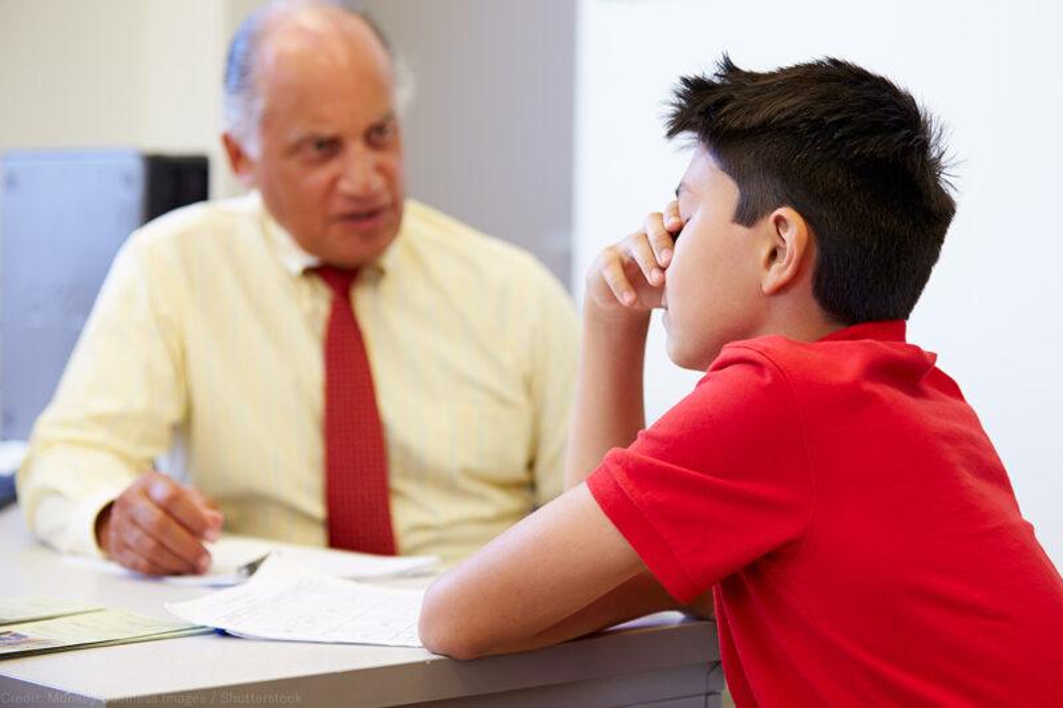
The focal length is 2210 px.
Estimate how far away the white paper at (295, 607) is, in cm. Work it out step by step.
Edge pixels: (167, 605), (418, 620)
True span ~ 24.8 cm
Span in the image = sqrt((418 - 167)**2 + (620 - 605)**2) = 251 px
Distance from the camera = focal length * true span / span in the image = 2210 * 24.8 / 251 = 218.4 cm
